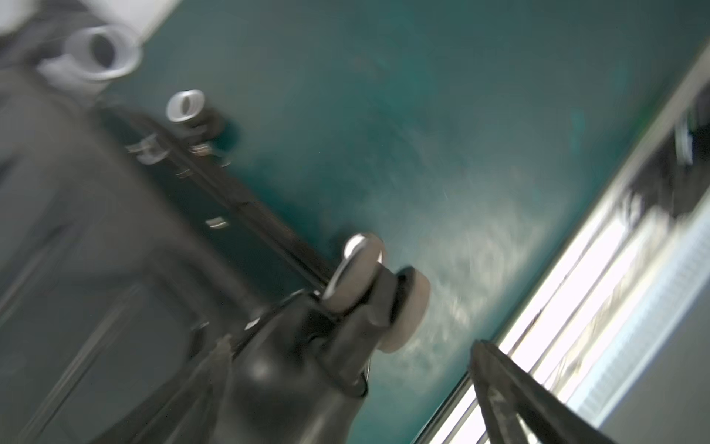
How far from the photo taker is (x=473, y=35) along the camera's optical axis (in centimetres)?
36.7

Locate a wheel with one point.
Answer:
[364,276]

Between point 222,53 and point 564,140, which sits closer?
point 564,140

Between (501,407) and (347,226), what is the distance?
0.937ft

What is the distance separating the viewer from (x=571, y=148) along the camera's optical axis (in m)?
0.334

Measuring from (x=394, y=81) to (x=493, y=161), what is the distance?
180 mm

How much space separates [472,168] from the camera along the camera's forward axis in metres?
0.347

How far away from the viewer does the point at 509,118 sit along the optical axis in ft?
1.142

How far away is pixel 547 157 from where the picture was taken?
0.336 meters

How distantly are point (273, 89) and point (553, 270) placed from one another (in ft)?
1.539

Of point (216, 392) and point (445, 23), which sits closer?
point (216, 392)

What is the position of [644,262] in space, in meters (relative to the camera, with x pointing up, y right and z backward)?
(-0.051, 0.361, -0.306)

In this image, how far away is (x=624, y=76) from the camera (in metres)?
0.336

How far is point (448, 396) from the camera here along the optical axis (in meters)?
0.317

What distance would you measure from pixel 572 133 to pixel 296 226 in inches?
15.81

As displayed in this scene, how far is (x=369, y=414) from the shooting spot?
1.070ft

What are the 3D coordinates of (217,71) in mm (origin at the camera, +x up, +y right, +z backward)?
(228, -226, -414)

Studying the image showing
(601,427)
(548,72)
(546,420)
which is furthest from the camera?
(548,72)
